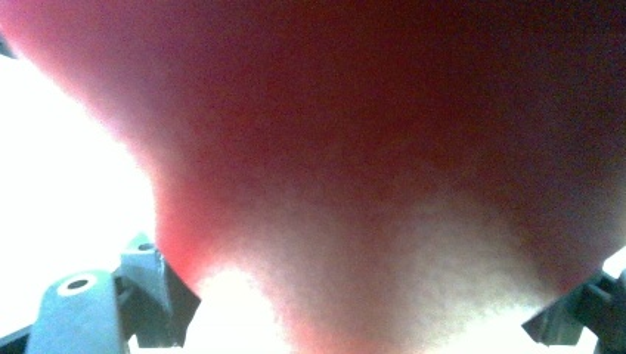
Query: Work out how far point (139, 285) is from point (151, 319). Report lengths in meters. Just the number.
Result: 0.009
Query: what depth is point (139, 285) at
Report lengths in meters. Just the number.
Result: 0.072
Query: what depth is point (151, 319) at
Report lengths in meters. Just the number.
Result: 0.075
